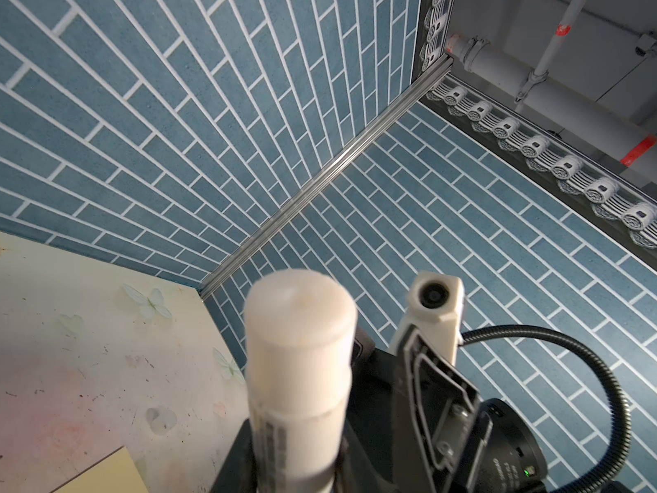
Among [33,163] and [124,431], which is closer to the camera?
[124,431]

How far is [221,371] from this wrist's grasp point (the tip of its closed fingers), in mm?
602

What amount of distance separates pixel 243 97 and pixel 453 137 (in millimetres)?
570

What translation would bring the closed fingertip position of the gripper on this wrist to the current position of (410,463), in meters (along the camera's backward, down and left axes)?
(-0.037, 0.035, -0.050)

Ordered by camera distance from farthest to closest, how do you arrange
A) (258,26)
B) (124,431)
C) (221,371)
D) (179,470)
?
1. (221,371)
2. (258,26)
3. (179,470)
4. (124,431)

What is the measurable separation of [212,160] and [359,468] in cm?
58.8

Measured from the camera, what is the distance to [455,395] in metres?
0.16

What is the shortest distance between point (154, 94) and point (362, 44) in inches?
17.32

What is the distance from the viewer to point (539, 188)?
72.9 centimetres

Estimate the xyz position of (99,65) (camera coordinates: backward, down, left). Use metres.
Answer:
(-0.344, -0.222, 0.301)

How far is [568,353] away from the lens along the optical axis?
624 millimetres

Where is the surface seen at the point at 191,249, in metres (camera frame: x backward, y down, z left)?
(-0.681, 0.008, 0.361)

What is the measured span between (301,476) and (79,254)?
0.64 meters

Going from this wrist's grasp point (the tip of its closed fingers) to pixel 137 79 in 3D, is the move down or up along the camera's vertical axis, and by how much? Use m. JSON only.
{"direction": "up", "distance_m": 0.282}

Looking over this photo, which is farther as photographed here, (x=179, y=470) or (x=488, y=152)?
(x=488, y=152)

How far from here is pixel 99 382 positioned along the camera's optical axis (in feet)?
1.08

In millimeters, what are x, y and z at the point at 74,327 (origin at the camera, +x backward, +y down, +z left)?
(-350, 109, 371)

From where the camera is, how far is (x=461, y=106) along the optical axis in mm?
834

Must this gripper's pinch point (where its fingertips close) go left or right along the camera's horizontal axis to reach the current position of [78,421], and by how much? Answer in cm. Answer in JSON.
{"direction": "left", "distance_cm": 28.2}

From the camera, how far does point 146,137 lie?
1.436 feet

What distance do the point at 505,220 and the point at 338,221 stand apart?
0.40 m

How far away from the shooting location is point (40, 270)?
0.36 metres

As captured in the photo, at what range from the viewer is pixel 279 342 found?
50mm

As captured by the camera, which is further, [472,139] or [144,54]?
[472,139]

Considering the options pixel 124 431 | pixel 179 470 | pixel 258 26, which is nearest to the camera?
pixel 124 431

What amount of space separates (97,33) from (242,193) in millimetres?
377

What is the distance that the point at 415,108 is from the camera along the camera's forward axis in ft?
2.83
